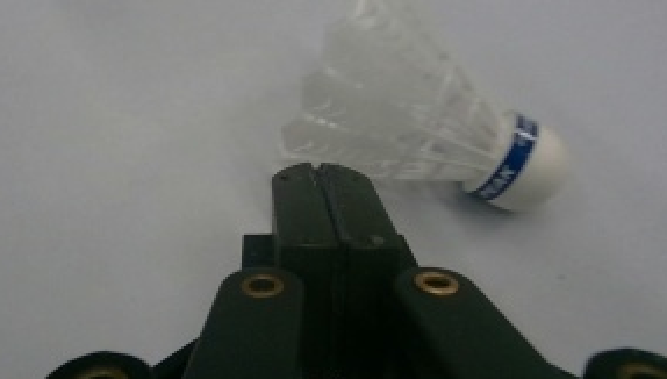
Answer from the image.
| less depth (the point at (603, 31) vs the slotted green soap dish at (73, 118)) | not visible |
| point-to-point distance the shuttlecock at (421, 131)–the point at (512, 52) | 0.084 metres |
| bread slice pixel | not in frame |
